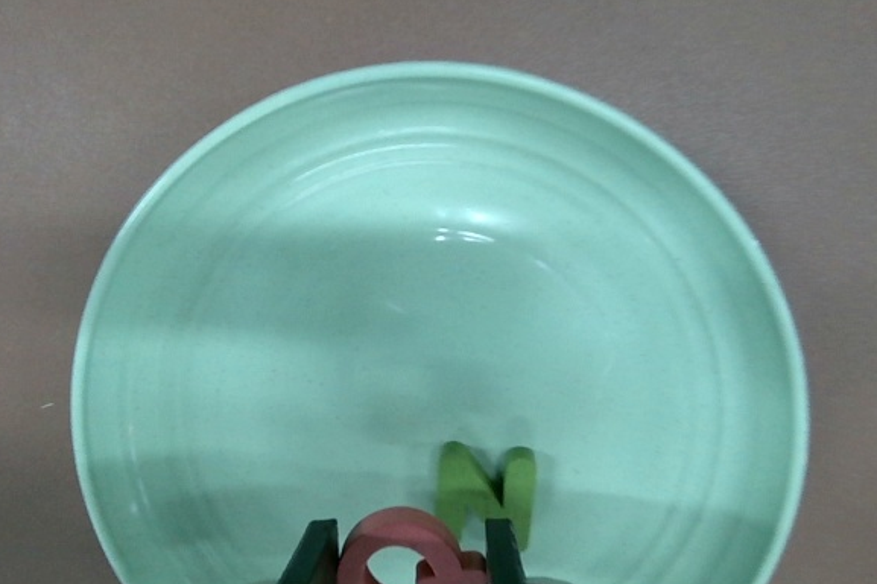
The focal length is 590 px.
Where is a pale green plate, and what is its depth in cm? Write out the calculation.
Pixel: (414, 241)
Edges: (80, 334), (801, 361)
Size in pixels = sqrt((801 - 80)**2 + (361 - 334)**2) = 722 px
Physical size ~ 18.7 cm
Distance = focal length * physical size / size in pixels = 590 * 18.7 / 722 = 15.3 cm
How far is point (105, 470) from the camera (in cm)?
16.7
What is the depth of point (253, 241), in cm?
16.9
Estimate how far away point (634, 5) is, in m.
0.158
